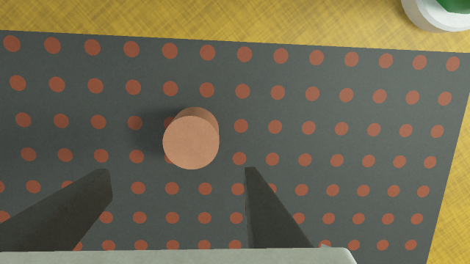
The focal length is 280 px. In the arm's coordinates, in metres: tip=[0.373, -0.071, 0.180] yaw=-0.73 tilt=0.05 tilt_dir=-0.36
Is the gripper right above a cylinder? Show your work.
Cylinder: pixel (192, 138)
Where the gripper would land: (192, 137)
Error right in the picture ≈ -0.001 m
Error up in the picture ≈ -0.001 m
Picture right, in the arm's axes = (cos(yaw), sin(yaw)) = (cos(-0.73), sin(-0.73)) = (0.745, -0.667)
Picture up, in the arm's axes = (-sin(yaw), cos(yaw)) = (0.667, 0.745)
Move = error right · picture right + error up · picture up = -0.001 · (0.745, -0.667) + (-0.001) · (0.667, 0.745) = (-0.001, 0.000) m
Target = tip + move = (0.373, -0.071) + (-0.001, 0.000) = (0.372, -0.071) m
Distance to move = √((-0.001)² + 0.000²) = 0.001 m
Lined up (within 0.02 m)? 0.001 < 0.02, so yes
